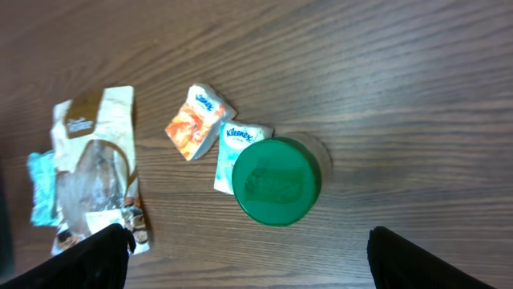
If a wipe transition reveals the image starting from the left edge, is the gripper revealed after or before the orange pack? after
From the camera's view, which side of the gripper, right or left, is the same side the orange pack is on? left
